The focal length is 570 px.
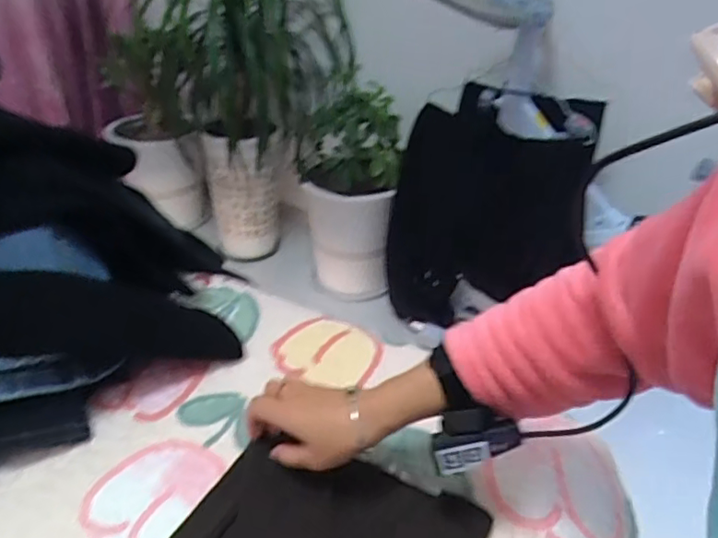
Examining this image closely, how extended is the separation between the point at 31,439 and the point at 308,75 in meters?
1.22

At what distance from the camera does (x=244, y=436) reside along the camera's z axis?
0.55 meters

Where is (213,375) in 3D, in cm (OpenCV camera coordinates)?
(-15.7, 11.5, 61.5)

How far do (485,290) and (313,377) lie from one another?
36.31 inches

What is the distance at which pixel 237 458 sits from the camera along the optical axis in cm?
53.2

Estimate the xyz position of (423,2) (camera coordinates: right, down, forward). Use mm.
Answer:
(122, -505, 1079)

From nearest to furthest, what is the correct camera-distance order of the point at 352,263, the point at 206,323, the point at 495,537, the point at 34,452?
the point at 495,537 < the point at 34,452 < the point at 206,323 < the point at 352,263

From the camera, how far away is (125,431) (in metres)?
0.56

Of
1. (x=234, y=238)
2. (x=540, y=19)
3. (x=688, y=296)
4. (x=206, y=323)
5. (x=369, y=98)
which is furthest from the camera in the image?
(x=234, y=238)

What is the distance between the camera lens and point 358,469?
0.52 meters

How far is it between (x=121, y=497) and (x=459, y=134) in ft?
3.38

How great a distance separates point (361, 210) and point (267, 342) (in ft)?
2.79

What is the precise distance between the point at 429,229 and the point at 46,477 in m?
1.15

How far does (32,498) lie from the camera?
1.624 ft

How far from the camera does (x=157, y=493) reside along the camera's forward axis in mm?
503

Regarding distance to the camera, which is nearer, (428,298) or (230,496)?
(230,496)

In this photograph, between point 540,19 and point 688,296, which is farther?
point 540,19

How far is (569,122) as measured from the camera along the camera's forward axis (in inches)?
50.49

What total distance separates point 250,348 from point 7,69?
151.7 cm

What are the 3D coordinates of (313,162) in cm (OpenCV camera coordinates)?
(-11.6, -27.2, 145.8)

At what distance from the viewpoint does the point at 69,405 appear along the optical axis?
566 millimetres

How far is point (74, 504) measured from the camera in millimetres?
491

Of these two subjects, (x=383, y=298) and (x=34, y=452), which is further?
(x=383, y=298)
